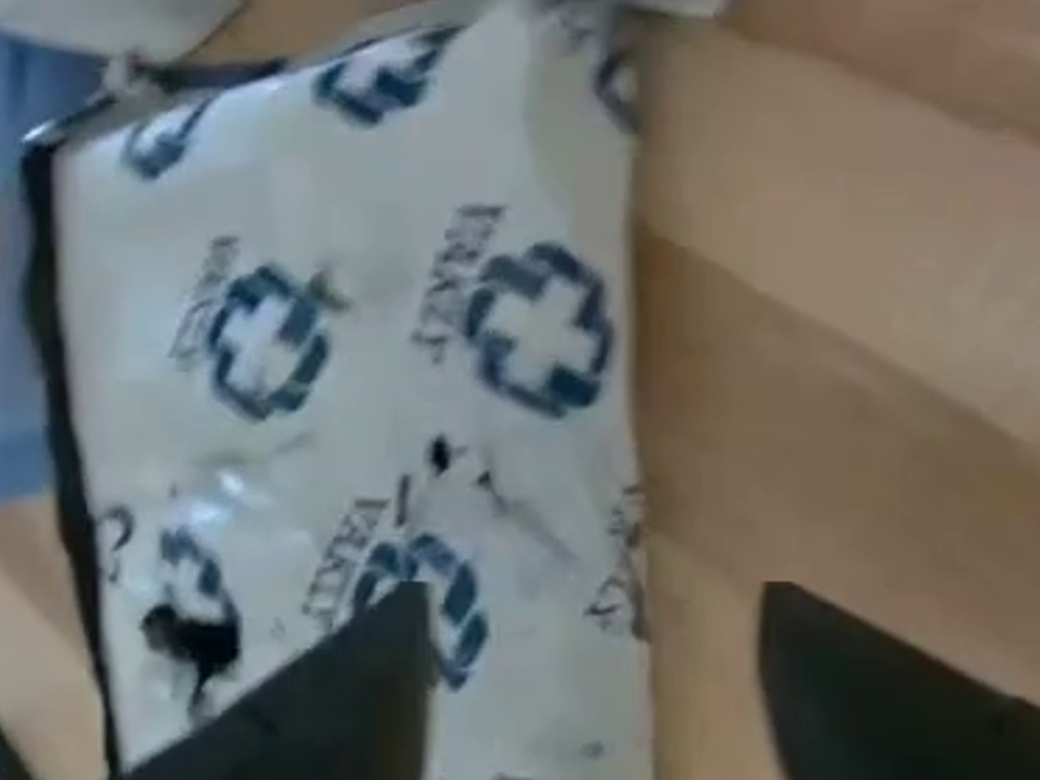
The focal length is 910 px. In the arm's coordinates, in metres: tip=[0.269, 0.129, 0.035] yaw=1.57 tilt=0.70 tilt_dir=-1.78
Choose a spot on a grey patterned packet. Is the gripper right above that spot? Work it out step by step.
Grey patterned packet: at (395, 457)
Going straight down, the gripper lands at: (787, 542)
Offset right in the image ≈ -0.043 m
Offset up in the image ≈ 0.015 m
Image right, in the arm's axes = (cos(yaw), sin(yaw)) = (cos(1.57), sin(1.57)) = (0.001, 1.000)
Image up, in the arm's axes = (-sin(yaw), cos(yaw)) = (-1.000, 0.001)
Move = offset right * image right + offset up * image up = -0.043 * (0.001, 1.000) + 0.015 * (-1.000, 0.001) = (-0.015, -0.043) m
New position = tip + move = (0.269, 0.129) + (-0.015, -0.043) = (0.254, 0.086) m
Distance to move = sqrt((-0.015)^2 + (-0.043)^2) = 0.046 m
Lined up (within 0.02 m)? 0.046 >= 0.02, so no
